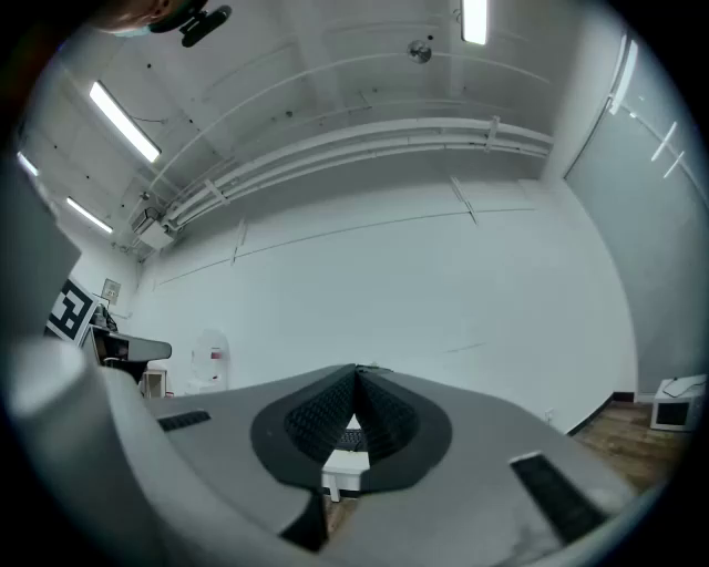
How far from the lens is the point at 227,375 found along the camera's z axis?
3.984 ft

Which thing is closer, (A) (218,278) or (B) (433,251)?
(B) (433,251)

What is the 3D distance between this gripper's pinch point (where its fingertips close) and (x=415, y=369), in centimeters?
108.3

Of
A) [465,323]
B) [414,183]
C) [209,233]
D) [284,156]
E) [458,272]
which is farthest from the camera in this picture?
[209,233]

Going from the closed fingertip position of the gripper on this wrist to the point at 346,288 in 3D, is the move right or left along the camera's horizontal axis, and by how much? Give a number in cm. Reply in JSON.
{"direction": "left", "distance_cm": 5.8}

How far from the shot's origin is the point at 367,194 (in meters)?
1.67

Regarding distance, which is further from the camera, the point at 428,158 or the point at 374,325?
the point at 428,158

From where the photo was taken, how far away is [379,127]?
114.1 centimetres

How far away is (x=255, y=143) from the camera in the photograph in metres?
1.44

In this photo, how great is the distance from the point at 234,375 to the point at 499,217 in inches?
112.31

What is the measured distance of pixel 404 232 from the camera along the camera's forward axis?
137.7 cm

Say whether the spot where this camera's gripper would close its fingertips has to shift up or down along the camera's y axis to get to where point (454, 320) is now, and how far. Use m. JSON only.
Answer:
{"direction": "down", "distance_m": 0.218}

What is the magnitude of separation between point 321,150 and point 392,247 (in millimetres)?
1168

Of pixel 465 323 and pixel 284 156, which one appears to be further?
pixel 284 156

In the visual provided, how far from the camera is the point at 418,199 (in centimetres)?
150.1

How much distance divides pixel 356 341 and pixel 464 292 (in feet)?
2.80

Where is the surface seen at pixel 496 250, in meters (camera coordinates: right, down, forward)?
(1.178, -0.250, 1.133)

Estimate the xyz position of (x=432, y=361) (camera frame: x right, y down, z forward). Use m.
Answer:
(0.504, 0.522, 0.966)

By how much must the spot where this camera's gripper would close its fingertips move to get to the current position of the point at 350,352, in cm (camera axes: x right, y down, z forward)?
(-2.0, 44.2, 99.4)

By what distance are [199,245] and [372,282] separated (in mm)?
2847

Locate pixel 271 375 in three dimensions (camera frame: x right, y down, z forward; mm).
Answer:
(-652, 751, 1142)

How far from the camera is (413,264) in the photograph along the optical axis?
4.102ft

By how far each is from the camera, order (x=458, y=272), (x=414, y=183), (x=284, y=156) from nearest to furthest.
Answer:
(x=458, y=272), (x=284, y=156), (x=414, y=183)

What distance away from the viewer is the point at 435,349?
0.99 metres

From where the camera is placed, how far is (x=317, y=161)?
1.42 metres

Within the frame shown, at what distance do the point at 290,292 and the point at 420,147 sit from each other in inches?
71.42

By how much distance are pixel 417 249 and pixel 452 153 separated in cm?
172.4
